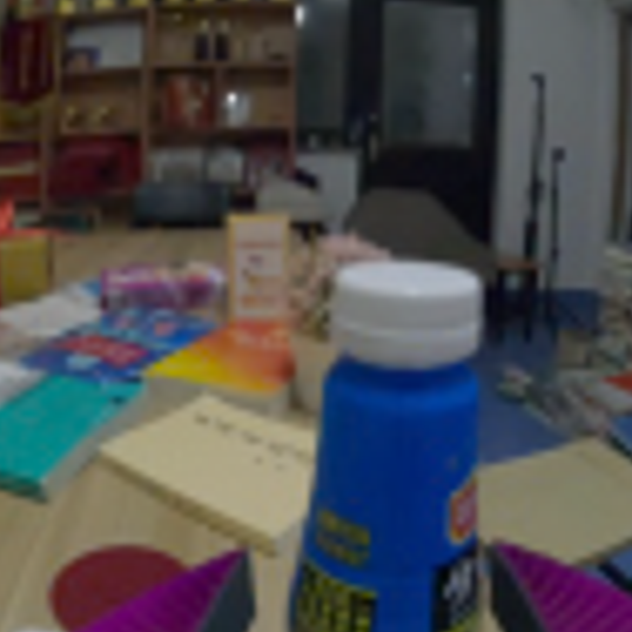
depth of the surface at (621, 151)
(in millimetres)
Approx. 3479 mm
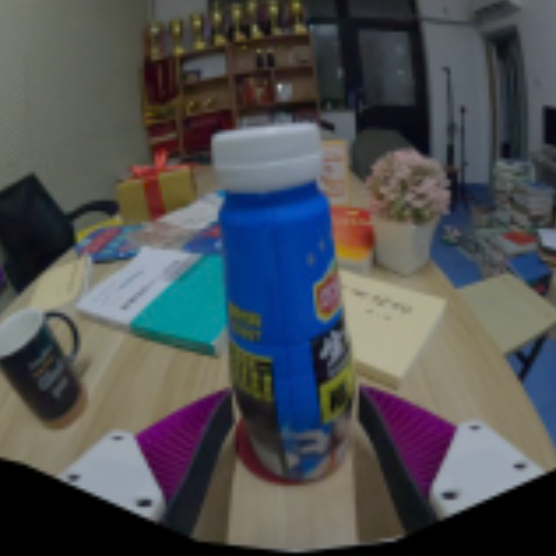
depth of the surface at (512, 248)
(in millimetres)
Approx. 1366 mm
